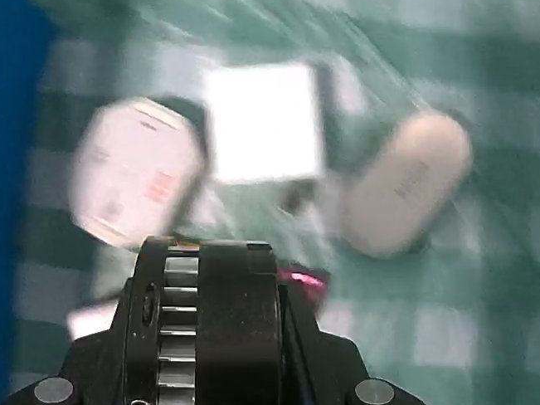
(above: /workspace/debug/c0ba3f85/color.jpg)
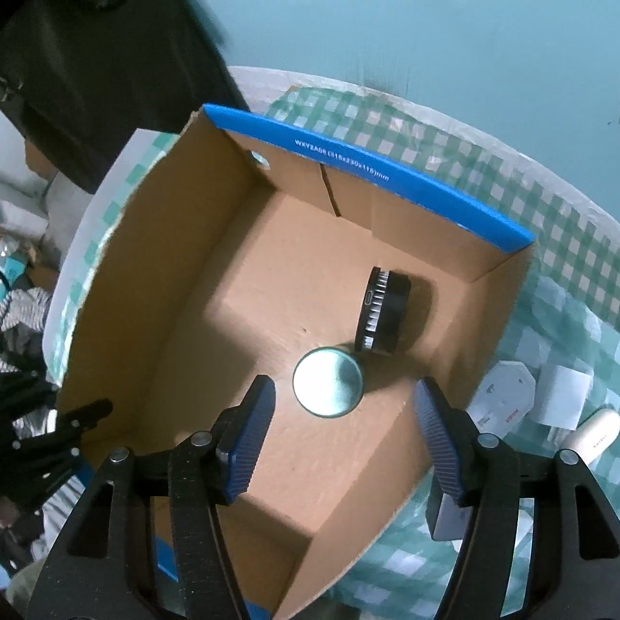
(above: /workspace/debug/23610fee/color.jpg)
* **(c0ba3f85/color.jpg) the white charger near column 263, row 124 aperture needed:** 52 mm
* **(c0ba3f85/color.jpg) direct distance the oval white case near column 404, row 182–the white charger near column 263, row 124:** 68 mm
